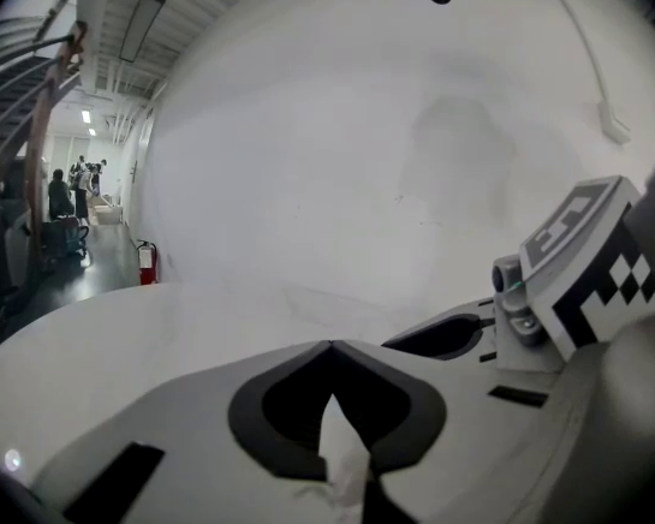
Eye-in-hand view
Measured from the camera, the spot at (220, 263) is 0.594m away.
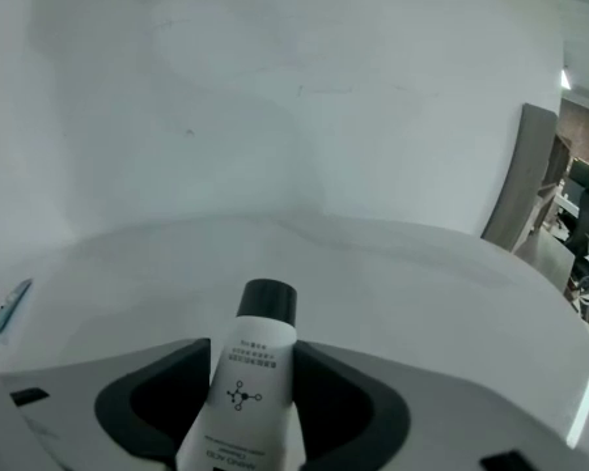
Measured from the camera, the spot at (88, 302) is 0.129m away.
